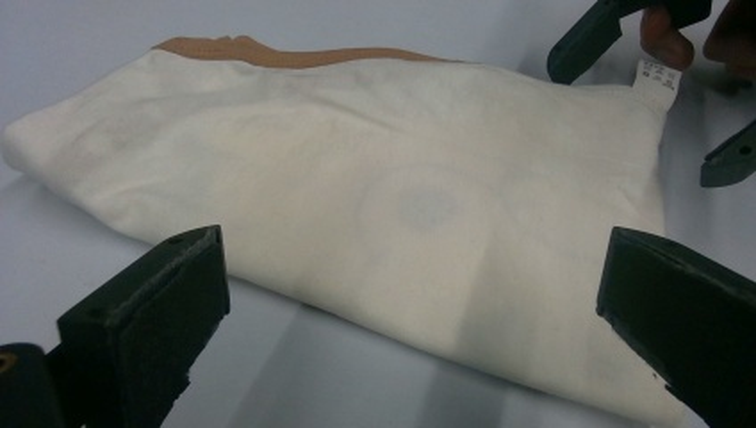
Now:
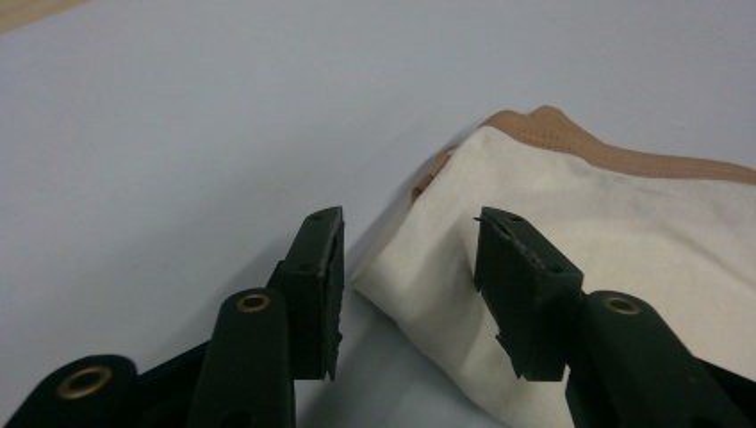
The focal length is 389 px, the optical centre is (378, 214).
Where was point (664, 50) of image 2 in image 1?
out of view
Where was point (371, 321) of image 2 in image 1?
[51, 205]
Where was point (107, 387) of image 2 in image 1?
on the gripper
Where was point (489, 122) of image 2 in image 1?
[160, 46]
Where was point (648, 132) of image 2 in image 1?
[340, 45]
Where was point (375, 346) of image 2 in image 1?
[50, 220]
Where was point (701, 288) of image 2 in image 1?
[337, 132]
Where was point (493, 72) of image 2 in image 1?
[210, 24]
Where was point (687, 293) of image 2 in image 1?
[324, 137]
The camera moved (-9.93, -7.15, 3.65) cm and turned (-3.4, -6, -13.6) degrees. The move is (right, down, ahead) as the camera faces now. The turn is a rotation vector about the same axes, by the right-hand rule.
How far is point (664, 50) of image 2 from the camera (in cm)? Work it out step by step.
Same point in image 1: out of view, so can't triangulate
Depth by eye: about 21.4 cm
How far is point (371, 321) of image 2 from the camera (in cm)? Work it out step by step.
Same point in image 1: (51, 205)
Lens distortion: small
With the camera's turn undone = (51, 205) rotated by (3.4, 6, 13.6) degrees = (125, 117)
Shift in x = 125 - 371 = -246 px
Pixels from centre = 125 - 378 = -253 px
Depth = (focal length * move right - pixels from centre * move ahead) / shift = (389 * (-9.93) - (-253) * 3.65) / (-246) = (-3862.77 - (-923.45)) / (-246) = -2939.32 / (-246) = 11.9 cm
